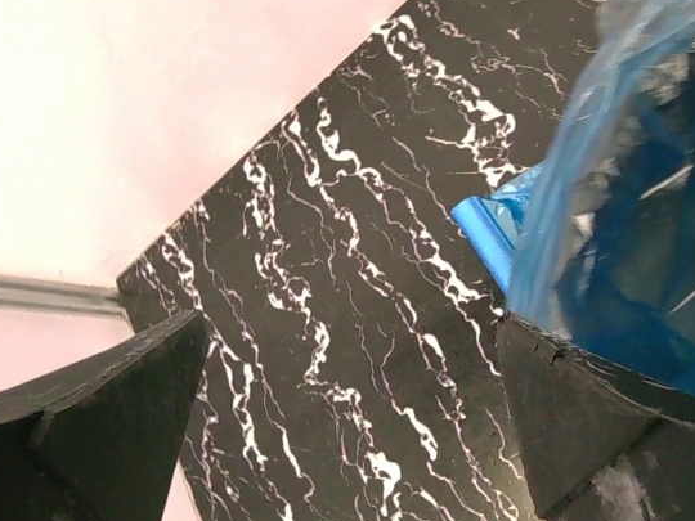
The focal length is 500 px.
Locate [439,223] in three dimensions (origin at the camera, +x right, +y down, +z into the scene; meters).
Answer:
(0.093, -0.038, 0.506)

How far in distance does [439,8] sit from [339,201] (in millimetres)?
242

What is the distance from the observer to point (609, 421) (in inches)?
3.20

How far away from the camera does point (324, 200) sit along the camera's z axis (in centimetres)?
57.7

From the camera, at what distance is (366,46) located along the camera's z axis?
0.589 meters

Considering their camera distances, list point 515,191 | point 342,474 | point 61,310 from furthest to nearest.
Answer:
point 61,310 → point 342,474 → point 515,191

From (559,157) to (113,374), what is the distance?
177 mm

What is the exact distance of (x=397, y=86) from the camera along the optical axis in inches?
21.98

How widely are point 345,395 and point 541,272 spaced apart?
0.366 meters

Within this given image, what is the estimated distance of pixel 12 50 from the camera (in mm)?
419

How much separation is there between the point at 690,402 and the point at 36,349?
0.681 meters

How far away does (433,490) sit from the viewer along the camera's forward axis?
1.515ft

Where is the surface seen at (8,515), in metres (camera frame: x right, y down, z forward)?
(-0.046, 0.034, 0.068)

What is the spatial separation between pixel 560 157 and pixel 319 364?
39.5 centimetres

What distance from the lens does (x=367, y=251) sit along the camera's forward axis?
0.539 meters

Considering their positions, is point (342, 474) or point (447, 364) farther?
point (342, 474)

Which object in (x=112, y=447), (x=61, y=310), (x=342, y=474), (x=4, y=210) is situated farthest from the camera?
(x=61, y=310)

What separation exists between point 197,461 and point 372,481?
0.755 ft

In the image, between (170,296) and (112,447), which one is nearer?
(112,447)

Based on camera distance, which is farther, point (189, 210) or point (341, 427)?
point (189, 210)

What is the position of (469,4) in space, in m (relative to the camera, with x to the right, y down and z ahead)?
(0.131, -0.277, 0.533)

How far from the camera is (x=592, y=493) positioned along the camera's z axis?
87 millimetres

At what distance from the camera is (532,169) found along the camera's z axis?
468 mm
